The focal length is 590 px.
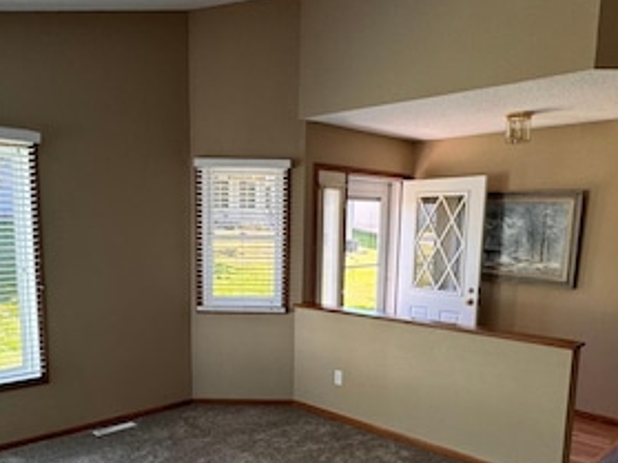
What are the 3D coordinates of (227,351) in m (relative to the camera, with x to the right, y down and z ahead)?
(-0.69, 1.02, 4.75)

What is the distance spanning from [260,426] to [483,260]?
259 cm

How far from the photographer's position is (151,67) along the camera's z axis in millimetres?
4483

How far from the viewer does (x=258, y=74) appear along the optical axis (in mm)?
4742

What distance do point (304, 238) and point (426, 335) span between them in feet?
4.32

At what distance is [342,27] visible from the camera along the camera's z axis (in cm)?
449

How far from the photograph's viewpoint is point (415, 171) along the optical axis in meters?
5.98

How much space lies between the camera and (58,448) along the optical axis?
12.2 ft

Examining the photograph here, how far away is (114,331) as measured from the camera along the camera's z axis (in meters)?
4.26

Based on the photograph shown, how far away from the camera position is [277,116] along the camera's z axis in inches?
188

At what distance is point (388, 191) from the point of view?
5.92 metres

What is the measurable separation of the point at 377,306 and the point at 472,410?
7.45ft

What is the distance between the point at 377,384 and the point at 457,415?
0.66 meters

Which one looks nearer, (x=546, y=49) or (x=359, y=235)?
(x=546, y=49)

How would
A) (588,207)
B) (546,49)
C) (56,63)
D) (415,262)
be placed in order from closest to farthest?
1. (546,49)
2. (56,63)
3. (588,207)
4. (415,262)

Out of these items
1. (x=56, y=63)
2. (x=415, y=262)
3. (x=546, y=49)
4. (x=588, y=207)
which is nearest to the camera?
(x=546, y=49)

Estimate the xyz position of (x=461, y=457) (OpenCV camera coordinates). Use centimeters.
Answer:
(100, 151, 375)

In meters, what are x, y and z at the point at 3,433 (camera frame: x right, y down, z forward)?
(-2.07, 1.37, 3.66)

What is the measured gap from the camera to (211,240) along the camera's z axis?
4.68m

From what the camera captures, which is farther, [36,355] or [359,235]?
[359,235]

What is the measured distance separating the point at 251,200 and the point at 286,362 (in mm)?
1362

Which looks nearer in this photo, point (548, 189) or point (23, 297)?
point (23, 297)

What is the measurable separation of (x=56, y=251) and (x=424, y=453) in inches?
114
